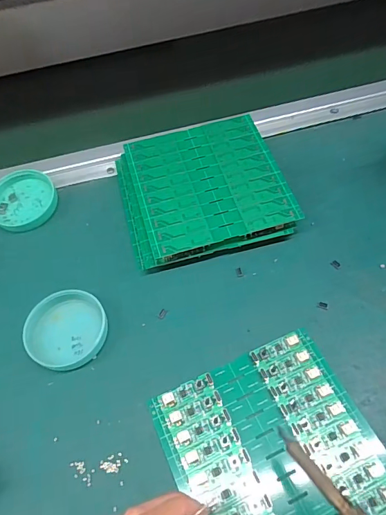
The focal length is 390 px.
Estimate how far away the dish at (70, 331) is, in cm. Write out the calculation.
Opposite edges: (22, 330), (108, 330)
Actual span ≈ 7.0 cm
Apparent span = 108 - 22 = 86 px
Depth = focal length × actual span / apparent span = 390 × 7.0 / 86 = 31.7 cm
